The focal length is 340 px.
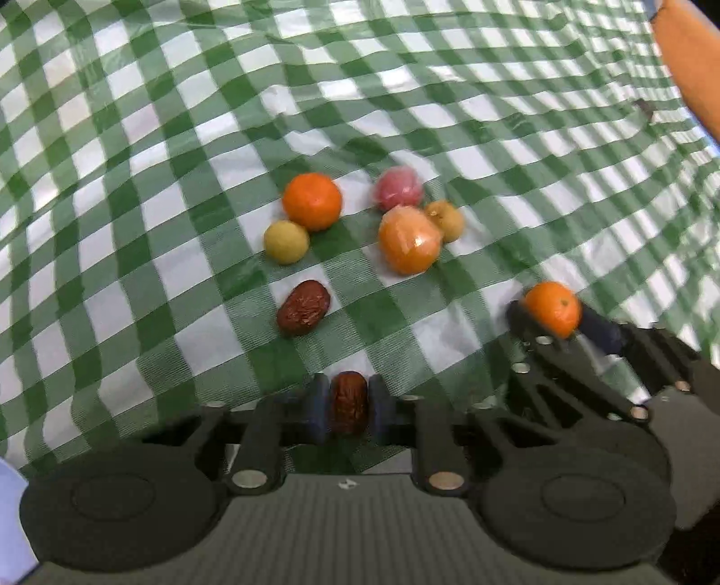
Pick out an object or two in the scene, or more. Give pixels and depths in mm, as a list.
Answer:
- yellow fruit (446,219): 192 mm
- yellow-green round fruit (286,242): 181 mm
- wrapped red fruit (398,188): 200 mm
- dark red date (349,401): 130 mm

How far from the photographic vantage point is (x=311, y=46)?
259 mm

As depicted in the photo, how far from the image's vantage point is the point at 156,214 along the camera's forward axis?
19.9 cm

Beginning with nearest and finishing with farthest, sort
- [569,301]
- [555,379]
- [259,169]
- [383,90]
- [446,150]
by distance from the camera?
[555,379] → [569,301] → [259,169] → [446,150] → [383,90]

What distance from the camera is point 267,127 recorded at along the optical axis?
228mm

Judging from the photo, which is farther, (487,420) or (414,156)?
(414,156)

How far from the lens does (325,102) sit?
245 mm

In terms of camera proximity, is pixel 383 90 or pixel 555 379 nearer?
pixel 555 379

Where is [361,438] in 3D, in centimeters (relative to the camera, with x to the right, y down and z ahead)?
(0.5, 6.7, 15.4)

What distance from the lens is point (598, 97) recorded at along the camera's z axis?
0.297 m

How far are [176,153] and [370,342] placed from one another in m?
0.205

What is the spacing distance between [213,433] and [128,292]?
0.149 m

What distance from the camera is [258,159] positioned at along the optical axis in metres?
0.217

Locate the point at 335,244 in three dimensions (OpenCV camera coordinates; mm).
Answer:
(-9, -34, 199)

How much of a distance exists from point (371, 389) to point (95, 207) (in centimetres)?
24.6

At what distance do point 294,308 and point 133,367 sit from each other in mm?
101

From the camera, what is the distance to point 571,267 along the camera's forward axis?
0.198 metres

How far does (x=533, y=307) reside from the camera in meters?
0.172
